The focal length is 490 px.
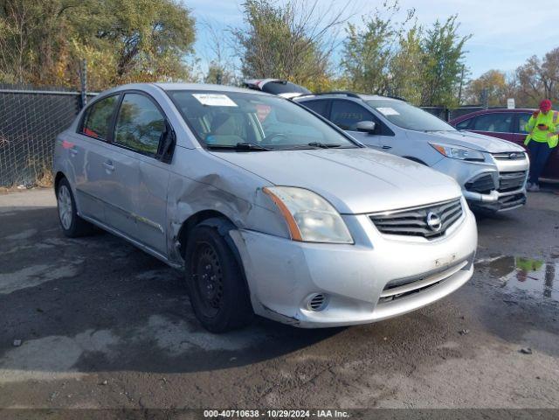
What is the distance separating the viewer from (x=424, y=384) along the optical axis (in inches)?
110

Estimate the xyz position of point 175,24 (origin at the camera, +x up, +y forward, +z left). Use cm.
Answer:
(925, 2477, 523)

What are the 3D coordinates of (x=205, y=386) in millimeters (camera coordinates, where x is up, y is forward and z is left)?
(-980, 2752, 411)

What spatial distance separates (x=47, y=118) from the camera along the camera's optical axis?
30.2ft

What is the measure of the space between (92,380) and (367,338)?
1738mm

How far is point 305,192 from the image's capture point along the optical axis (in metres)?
2.95

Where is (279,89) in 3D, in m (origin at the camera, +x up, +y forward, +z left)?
(2.30, 9.48, -0.01)

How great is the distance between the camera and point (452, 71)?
20062mm

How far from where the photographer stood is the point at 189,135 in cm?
365

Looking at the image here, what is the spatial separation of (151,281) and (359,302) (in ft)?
7.23

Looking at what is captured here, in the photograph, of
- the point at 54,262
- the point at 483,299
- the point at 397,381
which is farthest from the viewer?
the point at 54,262

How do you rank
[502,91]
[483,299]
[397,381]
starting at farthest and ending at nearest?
1. [502,91]
2. [483,299]
3. [397,381]

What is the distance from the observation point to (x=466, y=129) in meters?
10.2

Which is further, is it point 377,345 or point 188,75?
point 188,75

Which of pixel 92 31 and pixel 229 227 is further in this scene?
pixel 92 31

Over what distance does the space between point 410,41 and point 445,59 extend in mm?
3072

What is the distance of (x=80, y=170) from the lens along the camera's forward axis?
16.5 feet

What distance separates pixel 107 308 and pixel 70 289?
589 mm

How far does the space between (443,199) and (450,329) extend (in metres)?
0.94

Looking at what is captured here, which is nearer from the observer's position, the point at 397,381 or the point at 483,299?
the point at 397,381

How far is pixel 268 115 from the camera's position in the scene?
4348 mm

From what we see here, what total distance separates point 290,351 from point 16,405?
1.56 metres

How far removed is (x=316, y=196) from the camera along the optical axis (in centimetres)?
292
